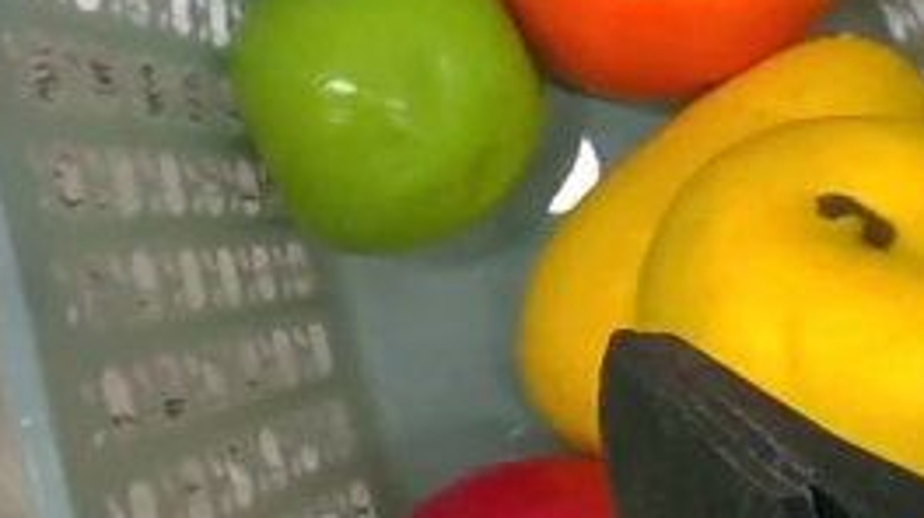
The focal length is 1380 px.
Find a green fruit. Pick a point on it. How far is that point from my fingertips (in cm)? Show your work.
Where the fingertips would meet: pixel (244, 358), depth ~ 14.9 cm
Green fruit: pixel (383, 68), depth ~ 31.4 cm
Ahead = object depth - fingertip depth = 31.4 - 14.9 = 16.5 cm
Right of the fingertips ~ 2.4 cm
Down from the fingertips ~ -4.6 cm
Total distance = sqrt(ahead**2 + right**2 + down**2) = sqrt(16.5**2 + 2.4**2 + (-4.6)**2) = 17.3 cm
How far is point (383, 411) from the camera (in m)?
0.384
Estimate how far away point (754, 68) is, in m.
0.316
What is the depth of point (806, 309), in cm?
23.9
